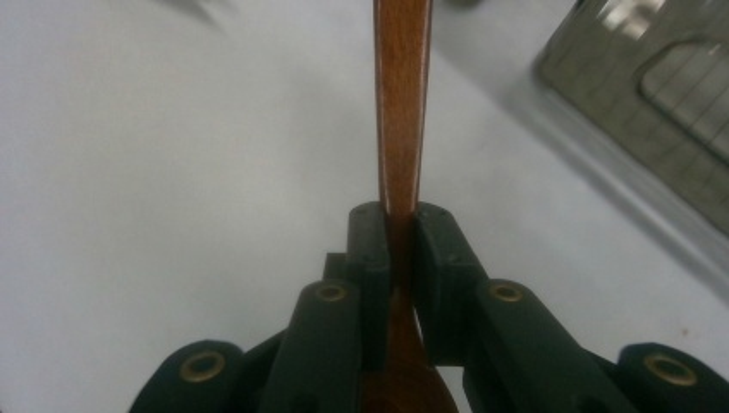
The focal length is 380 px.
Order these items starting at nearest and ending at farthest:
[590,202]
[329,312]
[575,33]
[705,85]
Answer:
[329,312], [705,85], [575,33], [590,202]

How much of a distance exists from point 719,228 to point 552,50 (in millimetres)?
101

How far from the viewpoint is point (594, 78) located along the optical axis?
146 millimetres

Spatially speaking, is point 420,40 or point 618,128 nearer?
point 420,40

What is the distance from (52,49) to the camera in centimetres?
17.8

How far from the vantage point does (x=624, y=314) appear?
0.153m

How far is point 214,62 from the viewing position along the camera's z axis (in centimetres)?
17.6

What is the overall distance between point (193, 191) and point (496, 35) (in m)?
0.157

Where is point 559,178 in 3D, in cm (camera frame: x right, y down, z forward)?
(8.6, -1.3, 16.4)

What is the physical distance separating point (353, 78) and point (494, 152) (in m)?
0.073

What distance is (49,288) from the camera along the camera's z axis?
0.520 ft

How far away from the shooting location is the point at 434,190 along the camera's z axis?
0.536 ft

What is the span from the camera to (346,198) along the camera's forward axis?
164mm

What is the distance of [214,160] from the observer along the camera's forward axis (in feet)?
0.550

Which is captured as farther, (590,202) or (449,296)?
(590,202)

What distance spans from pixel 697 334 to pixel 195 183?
0.220 m

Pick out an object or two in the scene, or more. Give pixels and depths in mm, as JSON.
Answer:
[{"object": "spoon", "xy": [401, 104], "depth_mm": 82}]

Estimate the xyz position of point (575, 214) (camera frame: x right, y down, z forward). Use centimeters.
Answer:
(9.1, 0.3, 16.1)
